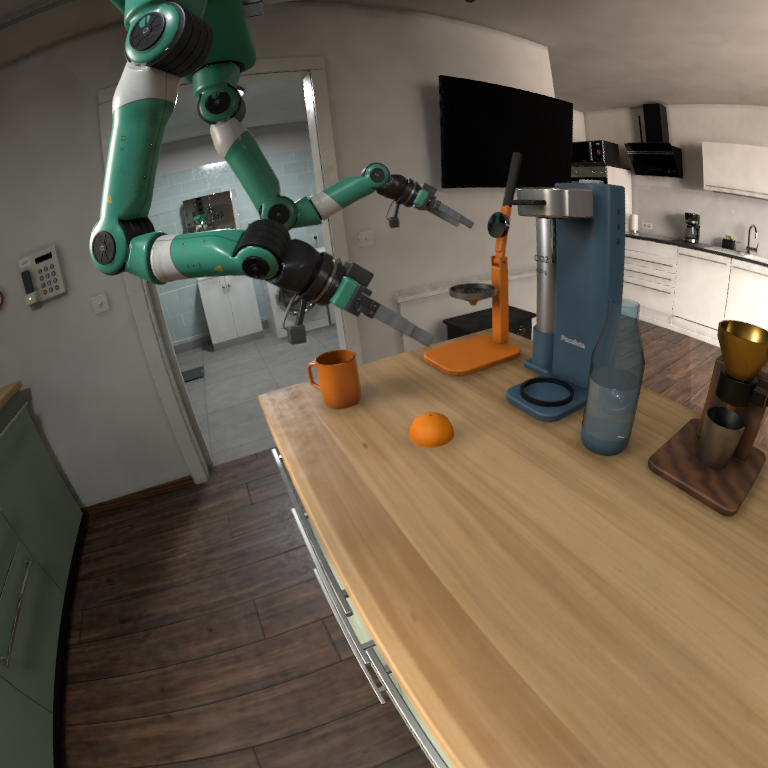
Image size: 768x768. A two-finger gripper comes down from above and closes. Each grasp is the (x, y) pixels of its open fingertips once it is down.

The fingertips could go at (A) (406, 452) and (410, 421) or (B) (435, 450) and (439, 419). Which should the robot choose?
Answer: B

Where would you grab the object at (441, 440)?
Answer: [[404, 431], [457, 435]]

